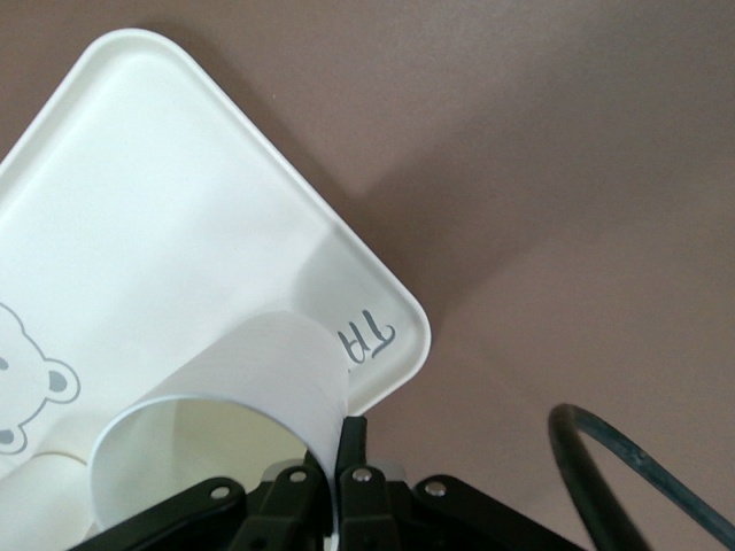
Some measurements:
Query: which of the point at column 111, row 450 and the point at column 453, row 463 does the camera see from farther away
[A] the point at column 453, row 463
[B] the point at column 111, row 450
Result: [A] the point at column 453, row 463
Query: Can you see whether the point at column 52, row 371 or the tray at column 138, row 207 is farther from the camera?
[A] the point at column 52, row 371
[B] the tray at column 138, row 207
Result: [A] the point at column 52, row 371
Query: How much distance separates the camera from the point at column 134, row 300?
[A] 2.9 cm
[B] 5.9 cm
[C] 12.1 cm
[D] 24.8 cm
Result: [D] 24.8 cm
